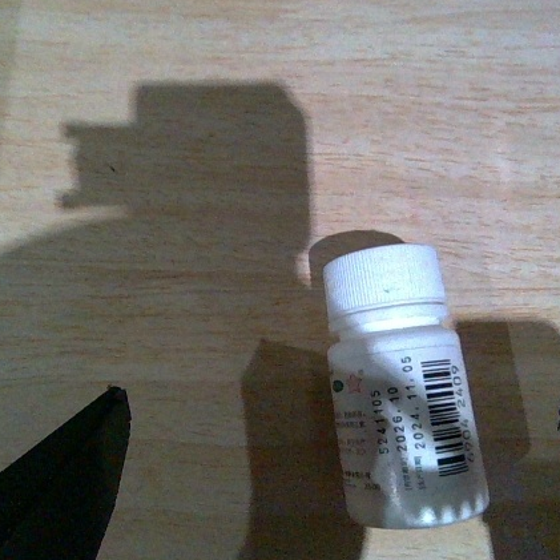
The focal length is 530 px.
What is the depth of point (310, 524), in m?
0.12
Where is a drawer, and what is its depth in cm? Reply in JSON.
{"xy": [137, 165], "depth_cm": 14.3}
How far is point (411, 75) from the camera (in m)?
0.15
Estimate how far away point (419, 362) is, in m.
0.11
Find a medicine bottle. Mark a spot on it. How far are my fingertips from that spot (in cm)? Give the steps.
Where the fingertips would meet: at (339, 408), depth ≈ 10.0 cm
Medicine bottle: at (405, 418), depth ≈ 10.4 cm
Ahead = object depth - fingertip depth = 10.4 - 10.0 = 0.4 cm
Right of the fingertips ≈ 1.3 cm
Down from the fingertips ≈ 0.3 cm
Straight-line distance = √(ahead² + right² + down²) = √(0.4² + 1.3² + 0.3²) = 1.4 cm
